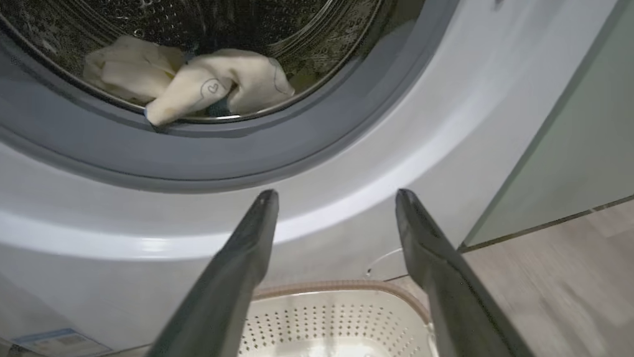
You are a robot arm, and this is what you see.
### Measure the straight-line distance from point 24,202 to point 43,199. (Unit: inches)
roughly 0.5 in

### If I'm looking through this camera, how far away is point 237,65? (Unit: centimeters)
Maybe 26.9 cm.

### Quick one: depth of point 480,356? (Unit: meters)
That's 0.054 m.

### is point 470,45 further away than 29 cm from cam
No.

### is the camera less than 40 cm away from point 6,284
Yes.

